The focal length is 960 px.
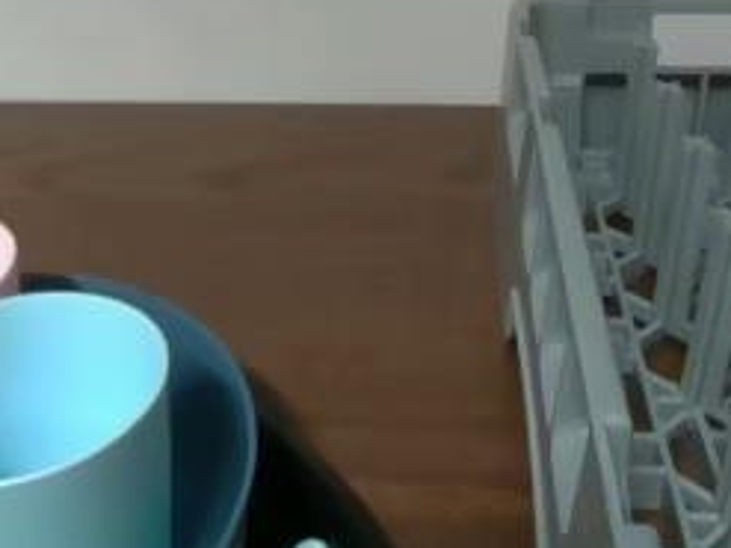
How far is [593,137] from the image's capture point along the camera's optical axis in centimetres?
45.1

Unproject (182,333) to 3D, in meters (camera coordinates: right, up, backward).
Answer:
(-0.060, -0.019, -0.313)

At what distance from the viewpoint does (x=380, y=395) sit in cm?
37.5

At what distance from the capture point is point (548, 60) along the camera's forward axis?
1.463 feet

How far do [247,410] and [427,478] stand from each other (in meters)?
0.088

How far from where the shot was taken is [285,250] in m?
0.465

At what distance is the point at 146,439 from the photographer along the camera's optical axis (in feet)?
0.763

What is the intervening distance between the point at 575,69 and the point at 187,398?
246mm

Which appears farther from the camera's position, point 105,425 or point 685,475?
point 685,475

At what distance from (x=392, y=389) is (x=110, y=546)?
161 mm

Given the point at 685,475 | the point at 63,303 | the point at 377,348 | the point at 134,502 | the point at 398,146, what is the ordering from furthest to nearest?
the point at 398,146 > the point at 377,348 > the point at 685,475 > the point at 63,303 > the point at 134,502

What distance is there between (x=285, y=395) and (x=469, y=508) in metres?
0.089

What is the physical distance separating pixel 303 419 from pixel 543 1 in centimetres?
22.3

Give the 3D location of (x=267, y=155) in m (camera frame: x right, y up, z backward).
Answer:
(-0.056, 0.068, -0.552)

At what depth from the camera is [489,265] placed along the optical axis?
0.450m

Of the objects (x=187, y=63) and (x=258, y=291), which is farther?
(x=187, y=63)

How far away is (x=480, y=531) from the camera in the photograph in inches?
12.45

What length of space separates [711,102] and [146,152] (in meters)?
0.312

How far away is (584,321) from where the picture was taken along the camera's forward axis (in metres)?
0.209

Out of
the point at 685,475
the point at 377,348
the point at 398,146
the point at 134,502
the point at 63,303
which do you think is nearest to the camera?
the point at 134,502

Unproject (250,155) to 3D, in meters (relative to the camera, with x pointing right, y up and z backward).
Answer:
(-0.066, 0.068, -0.553)

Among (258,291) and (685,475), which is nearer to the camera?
(685,475)

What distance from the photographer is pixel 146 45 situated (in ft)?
1.958
